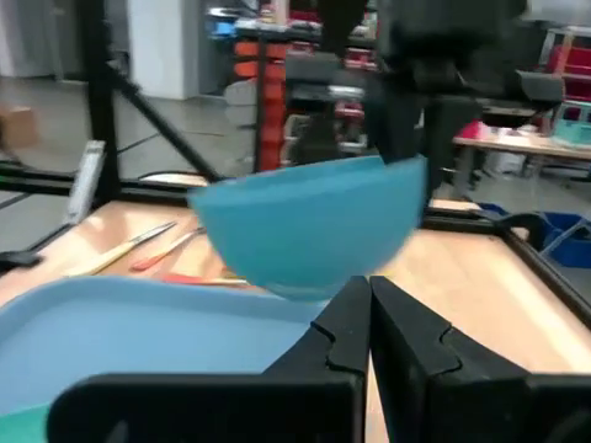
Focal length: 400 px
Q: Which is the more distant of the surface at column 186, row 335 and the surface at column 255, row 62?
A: The surface at column 255, row 62.
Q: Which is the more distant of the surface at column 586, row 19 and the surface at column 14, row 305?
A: The surface at column 586, row 19.
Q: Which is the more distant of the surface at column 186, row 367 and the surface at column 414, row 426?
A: The surface at column 186, row 367.
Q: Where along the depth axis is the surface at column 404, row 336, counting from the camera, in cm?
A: Approx. 6.7 cm.
